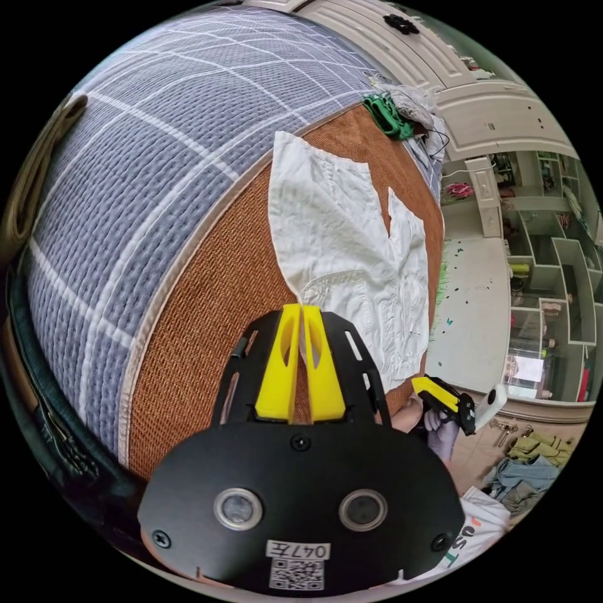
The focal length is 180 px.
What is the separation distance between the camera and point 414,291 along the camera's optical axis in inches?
17.26

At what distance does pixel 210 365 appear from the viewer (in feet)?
0.594

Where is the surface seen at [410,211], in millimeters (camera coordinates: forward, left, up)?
(448, -337, 300)

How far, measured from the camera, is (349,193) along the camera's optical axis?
30.3 centimetres

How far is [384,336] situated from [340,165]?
37.0cm

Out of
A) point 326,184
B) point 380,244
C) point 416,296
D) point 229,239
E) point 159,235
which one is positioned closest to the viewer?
point 159,235

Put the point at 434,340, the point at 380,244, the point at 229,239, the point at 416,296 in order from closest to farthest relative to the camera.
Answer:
the point at 229,239 → the point at 380,244 → the point at 416,296 → the point at 434,340

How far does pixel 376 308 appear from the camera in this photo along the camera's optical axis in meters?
0.341

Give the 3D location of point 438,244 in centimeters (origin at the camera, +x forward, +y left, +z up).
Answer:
(65.7, -63.4, 29.7)

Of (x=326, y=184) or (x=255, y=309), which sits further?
(x=326, y=184)

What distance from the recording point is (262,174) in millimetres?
201

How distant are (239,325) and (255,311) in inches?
1.05

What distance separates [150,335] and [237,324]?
0.101 m

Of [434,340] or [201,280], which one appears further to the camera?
[434,340]

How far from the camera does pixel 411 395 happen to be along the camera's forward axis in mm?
507

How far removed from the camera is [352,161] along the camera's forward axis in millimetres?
306

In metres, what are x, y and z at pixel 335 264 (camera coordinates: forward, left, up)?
(0.284, -0.052, 0.070)

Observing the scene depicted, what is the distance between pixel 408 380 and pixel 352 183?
1.870 ft

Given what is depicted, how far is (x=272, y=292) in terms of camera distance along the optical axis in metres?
0.229

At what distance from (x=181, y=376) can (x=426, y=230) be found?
33.45 inches

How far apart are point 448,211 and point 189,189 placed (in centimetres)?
286.2

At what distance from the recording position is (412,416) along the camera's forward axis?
42.6 centimetres

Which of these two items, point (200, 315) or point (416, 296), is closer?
point (200, 315)
